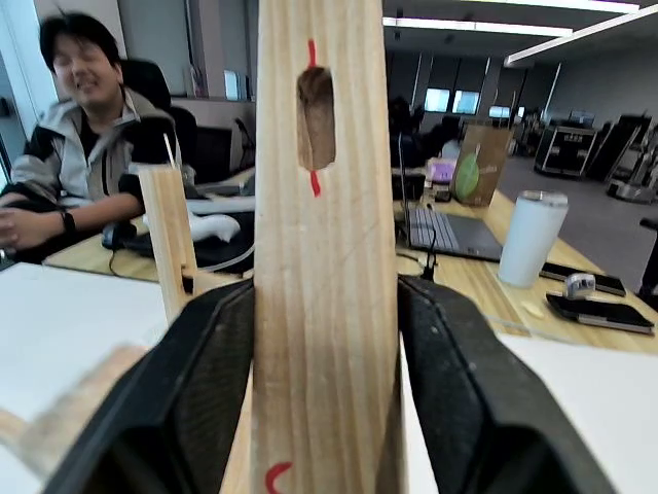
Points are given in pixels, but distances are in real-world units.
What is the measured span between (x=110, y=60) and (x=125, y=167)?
0.304 m

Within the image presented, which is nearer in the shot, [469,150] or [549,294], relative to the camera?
[549,294]

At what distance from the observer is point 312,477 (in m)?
0.081

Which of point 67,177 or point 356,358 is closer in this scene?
point 356,358

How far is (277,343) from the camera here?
86 mm

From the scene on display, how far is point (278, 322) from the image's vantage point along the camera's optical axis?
0.283 ft

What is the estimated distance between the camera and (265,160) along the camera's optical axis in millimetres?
92

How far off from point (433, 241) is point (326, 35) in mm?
754

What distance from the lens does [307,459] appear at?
0.267 ft

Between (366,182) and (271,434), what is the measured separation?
73mm

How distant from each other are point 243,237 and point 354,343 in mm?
652

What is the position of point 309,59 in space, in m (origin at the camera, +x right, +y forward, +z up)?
(-0.005, 0.091, 0.061)

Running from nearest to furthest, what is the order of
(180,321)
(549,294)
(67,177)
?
(180,321) → (549,294) → (67,177)

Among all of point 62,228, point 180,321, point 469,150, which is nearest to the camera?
point 180,321

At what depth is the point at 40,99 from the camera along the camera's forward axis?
46.46 inches

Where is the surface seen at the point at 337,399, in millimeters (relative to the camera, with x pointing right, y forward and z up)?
(3, 82, -35)

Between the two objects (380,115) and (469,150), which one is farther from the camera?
(469,150)

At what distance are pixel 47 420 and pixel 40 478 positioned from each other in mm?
65

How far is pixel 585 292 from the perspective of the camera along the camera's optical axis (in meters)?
0.603

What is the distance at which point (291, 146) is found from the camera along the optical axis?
0.297ft

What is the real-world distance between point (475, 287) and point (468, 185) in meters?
0.693

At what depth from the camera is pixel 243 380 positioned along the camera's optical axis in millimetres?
81

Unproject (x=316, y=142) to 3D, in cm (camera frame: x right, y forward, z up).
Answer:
(-0.4, 9.5, 3.8)
